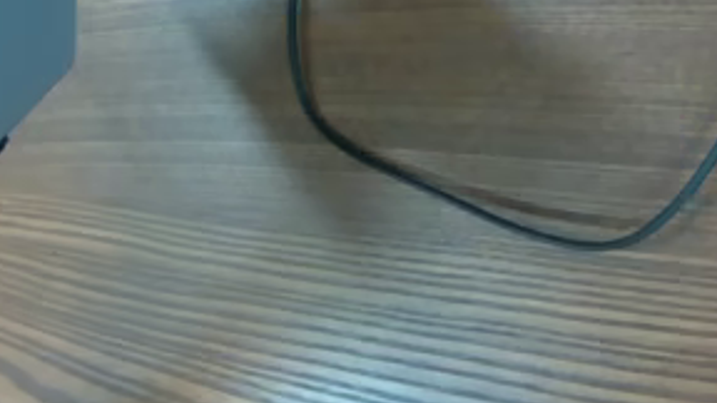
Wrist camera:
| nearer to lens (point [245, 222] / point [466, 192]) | point [466, 192] |
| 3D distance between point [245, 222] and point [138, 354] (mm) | 119 |
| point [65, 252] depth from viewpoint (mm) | 508 |
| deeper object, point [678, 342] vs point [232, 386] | point [232, 386] |
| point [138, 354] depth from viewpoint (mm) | 484 |
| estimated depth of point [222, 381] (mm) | 452 |
